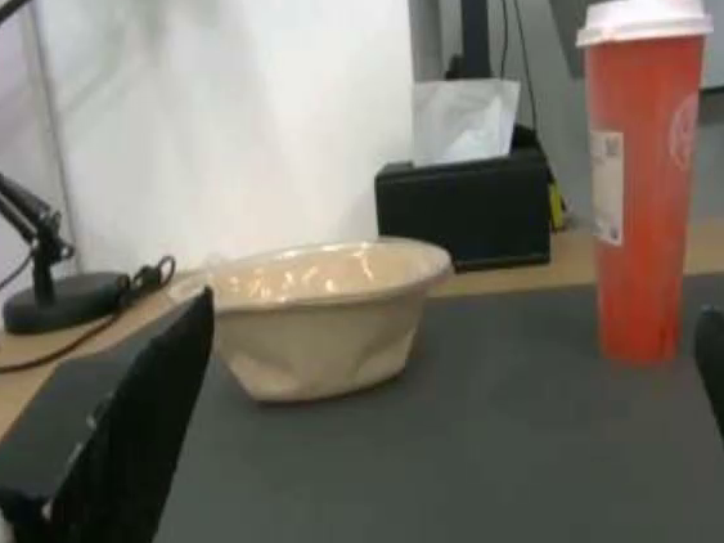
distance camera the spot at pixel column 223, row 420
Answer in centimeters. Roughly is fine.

~46 centimeters

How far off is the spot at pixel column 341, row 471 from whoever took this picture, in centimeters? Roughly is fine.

~37 centimeters

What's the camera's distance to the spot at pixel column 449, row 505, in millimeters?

~328 millimeters

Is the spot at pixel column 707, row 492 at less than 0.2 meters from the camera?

no

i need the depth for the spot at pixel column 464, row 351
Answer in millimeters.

~509 millimeters

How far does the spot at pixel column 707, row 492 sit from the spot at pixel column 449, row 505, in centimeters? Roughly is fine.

~13 centimeters

